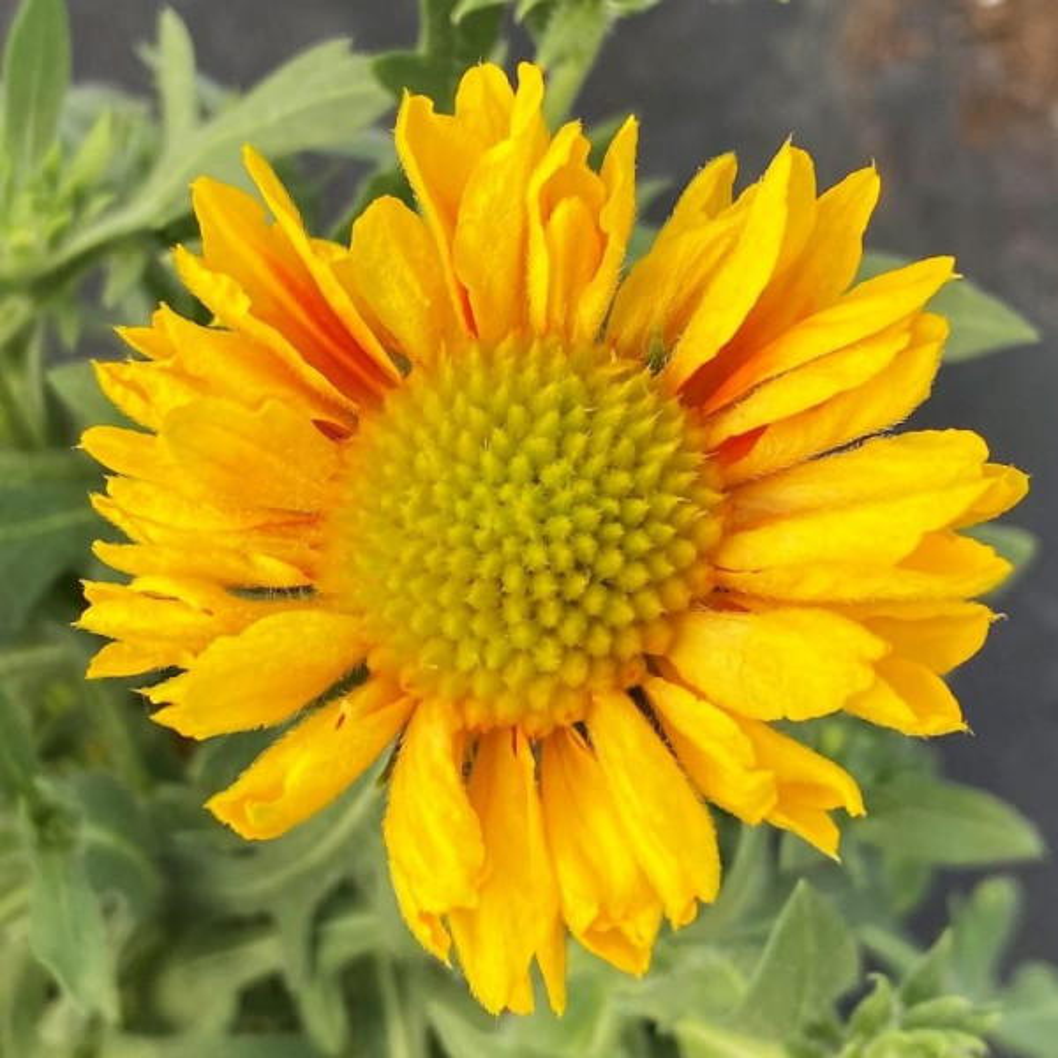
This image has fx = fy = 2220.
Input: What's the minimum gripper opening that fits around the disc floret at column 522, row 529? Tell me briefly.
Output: Probably around 0.03 metres.
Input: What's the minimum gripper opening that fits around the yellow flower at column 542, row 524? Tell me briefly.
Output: Probably around 0.06 metres.
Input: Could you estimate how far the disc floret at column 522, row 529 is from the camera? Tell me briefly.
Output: I'd say 0.16 metres.
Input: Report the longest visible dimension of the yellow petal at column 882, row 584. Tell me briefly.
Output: Looks like 0.02 metres.
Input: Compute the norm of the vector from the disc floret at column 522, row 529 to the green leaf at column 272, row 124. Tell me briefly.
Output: approx 0.06 metres
